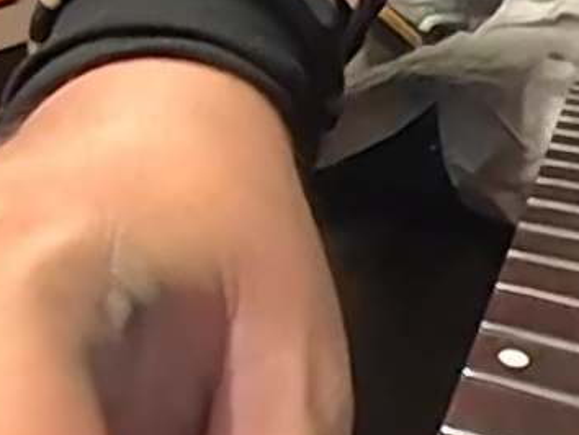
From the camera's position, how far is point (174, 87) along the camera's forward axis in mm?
202

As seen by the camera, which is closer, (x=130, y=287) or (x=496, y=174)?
(x=130, y=287)

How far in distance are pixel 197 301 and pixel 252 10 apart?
9.5 cm

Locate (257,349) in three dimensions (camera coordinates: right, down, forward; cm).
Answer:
(-0.4, 1.8, 14.6)

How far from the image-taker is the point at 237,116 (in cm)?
20.2

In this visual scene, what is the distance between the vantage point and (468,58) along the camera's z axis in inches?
16.20

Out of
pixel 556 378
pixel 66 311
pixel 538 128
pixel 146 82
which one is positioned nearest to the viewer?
pixel 66 311

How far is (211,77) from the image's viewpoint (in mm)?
203

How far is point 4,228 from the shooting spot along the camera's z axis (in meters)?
0.12

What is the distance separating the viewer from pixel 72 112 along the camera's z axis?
8.03 inches

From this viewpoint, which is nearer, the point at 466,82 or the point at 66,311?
the point at 66,311

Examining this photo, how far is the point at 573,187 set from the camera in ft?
0.99

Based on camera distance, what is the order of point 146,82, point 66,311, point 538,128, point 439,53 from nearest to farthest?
point 66,311
point 146,82
point 538,128
point 439,53

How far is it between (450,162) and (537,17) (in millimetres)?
111

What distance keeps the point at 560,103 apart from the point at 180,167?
248 millimetres

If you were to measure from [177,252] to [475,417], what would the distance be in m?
0.09

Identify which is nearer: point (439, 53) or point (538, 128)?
point (538, 128)

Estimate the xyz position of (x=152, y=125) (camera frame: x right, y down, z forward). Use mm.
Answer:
(-26, -18, 200)

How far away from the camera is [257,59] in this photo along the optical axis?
214 millimetres

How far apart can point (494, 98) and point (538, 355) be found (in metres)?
0.17

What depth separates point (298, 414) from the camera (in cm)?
14.6

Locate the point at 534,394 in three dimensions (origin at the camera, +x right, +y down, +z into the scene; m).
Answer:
(0.050, 0.036, 0.218)

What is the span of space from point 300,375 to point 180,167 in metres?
0.04
